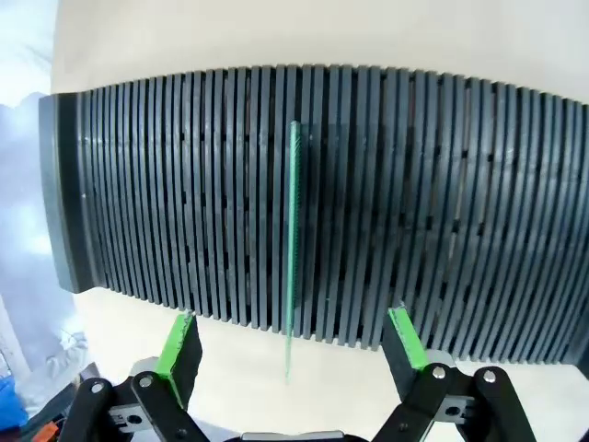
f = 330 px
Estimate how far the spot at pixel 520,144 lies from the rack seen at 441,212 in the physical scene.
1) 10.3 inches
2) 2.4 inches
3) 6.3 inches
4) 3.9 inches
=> 2) 2.4 inches
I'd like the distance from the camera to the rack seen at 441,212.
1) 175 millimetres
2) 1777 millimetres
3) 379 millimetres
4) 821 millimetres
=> 1) 175 millimetres
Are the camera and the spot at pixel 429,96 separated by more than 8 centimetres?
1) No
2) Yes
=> 2) Yes
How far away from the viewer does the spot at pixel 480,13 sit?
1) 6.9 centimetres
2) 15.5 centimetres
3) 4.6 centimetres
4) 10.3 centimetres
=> 2) 15.5 centimetres
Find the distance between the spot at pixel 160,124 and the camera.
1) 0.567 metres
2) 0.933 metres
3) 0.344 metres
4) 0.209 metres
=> 4) 0.209 metres
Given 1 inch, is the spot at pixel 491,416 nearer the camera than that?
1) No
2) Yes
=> 1) No
